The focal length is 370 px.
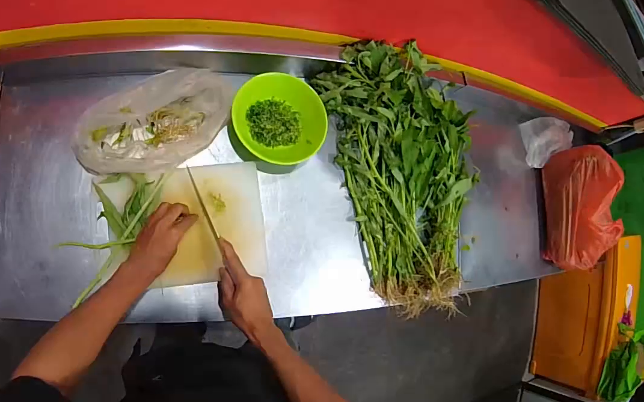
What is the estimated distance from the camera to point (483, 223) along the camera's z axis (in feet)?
2.893

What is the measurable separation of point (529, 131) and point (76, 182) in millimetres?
1143

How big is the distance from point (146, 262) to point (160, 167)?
19.0cm

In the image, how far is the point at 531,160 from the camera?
3.147 feet

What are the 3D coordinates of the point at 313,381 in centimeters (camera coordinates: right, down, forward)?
(-0.1, 24.1, 45.9)

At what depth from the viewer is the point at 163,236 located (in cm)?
49.8

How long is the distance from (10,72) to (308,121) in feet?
2.007

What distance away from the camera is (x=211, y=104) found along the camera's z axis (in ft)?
2.020

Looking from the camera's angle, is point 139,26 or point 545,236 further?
point 545,236

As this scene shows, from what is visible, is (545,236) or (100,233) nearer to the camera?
(100,233)

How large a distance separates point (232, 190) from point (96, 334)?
34.6 cm

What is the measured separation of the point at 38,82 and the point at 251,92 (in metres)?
0.430

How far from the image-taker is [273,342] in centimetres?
51.2

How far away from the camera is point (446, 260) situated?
0.736 m

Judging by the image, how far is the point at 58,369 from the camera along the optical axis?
0.964 ft

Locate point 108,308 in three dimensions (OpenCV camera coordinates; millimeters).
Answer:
(-270, 141, 403)

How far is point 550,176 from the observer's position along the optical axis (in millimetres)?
961

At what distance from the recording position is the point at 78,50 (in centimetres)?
51.5

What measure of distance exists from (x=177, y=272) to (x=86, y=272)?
16.1 cm

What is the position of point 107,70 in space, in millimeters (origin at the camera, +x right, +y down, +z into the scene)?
(-404, -268, 604)
